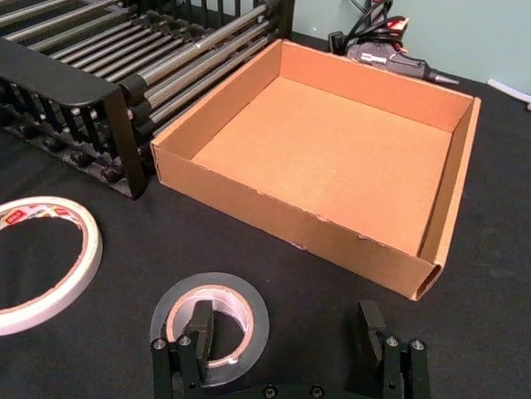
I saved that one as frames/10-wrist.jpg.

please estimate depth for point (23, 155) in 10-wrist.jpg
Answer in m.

0.294 meters

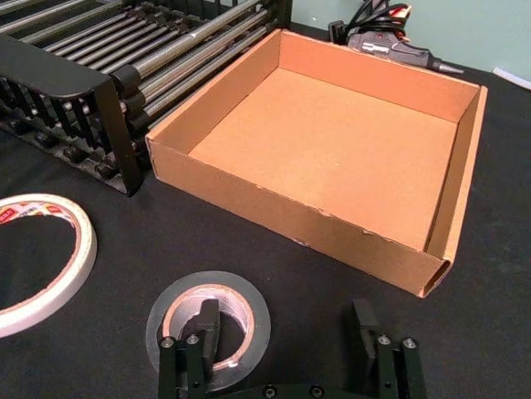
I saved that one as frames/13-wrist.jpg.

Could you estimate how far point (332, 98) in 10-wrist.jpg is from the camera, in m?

0.369 meters

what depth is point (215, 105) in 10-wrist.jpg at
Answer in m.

0.300 meters

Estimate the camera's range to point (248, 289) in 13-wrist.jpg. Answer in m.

0.195 meters

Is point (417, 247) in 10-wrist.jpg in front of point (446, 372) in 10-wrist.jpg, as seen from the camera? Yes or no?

No

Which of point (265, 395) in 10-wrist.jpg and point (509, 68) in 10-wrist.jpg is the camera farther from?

Point (509, 68) in 10-wrist.jpg

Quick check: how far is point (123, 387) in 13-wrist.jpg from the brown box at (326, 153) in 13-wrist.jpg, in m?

0.212 meters

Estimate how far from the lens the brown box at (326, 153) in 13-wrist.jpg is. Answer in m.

0.293 meters

